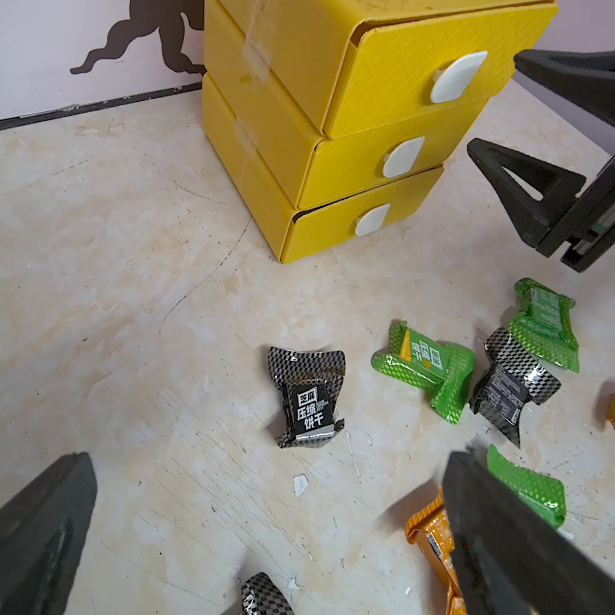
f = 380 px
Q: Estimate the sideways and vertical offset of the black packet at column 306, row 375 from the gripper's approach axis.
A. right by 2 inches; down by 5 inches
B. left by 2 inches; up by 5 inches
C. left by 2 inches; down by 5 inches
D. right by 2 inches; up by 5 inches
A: A
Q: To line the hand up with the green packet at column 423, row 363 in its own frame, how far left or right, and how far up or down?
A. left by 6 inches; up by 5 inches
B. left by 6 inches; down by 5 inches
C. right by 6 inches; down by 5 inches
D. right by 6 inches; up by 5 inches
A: C
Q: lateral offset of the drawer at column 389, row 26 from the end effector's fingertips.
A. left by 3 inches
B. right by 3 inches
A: B
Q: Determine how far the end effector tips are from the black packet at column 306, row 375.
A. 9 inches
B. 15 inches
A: A
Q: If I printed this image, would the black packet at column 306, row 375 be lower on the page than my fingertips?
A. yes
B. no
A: B
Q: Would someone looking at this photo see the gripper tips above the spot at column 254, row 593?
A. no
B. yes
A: B
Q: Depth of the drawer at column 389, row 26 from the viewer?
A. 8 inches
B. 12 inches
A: A
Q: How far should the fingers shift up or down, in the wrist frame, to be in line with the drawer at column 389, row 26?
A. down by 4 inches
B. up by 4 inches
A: B
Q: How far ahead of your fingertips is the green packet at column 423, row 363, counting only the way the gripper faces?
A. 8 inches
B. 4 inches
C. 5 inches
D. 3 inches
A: A
